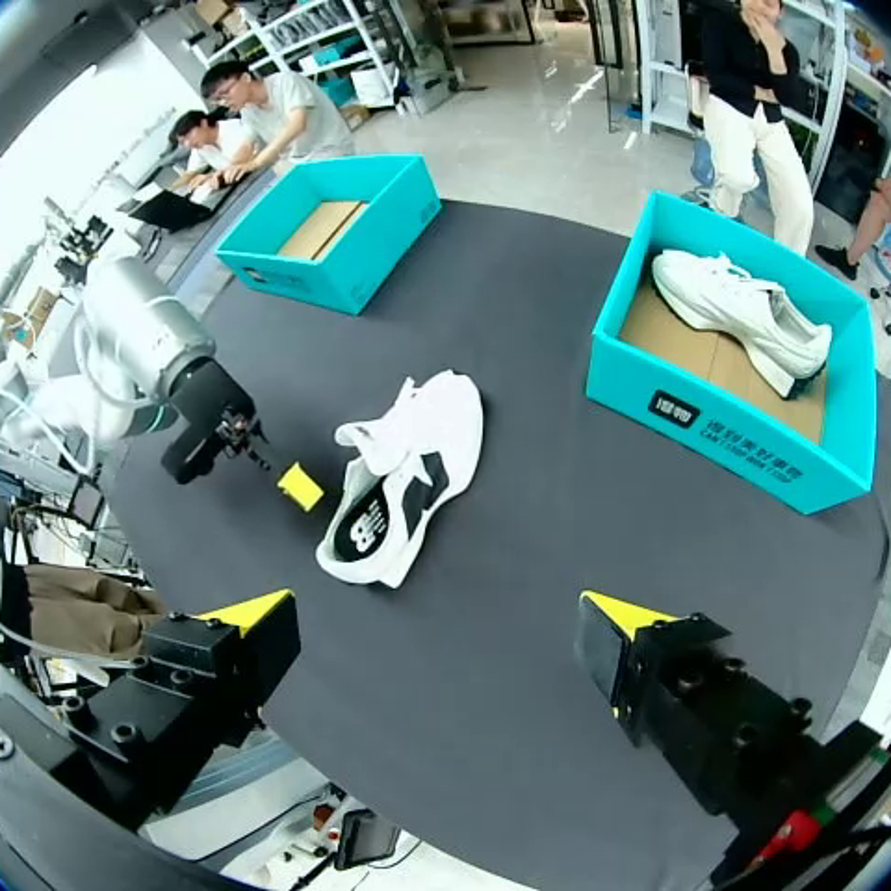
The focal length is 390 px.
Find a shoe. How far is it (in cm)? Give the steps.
Position in the image: (420, 453)
Edge pixels: (384, 583), (417, 389)
Apparent size = sqrt((417 - 384)^2 + (583 - 389)^2) = 197 px
Actual size ≈ 23.6 cm
Distance from the camera = focal length * actual size / apparent size = 390 * 23.6 / 197 = 46.7 cm
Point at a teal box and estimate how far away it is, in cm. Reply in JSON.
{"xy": [392, 184], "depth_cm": 52.9}
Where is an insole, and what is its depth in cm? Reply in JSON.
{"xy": [362, 529], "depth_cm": 44.4}
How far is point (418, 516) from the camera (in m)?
0.450
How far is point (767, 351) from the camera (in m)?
0.371
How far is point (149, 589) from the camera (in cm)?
153.2
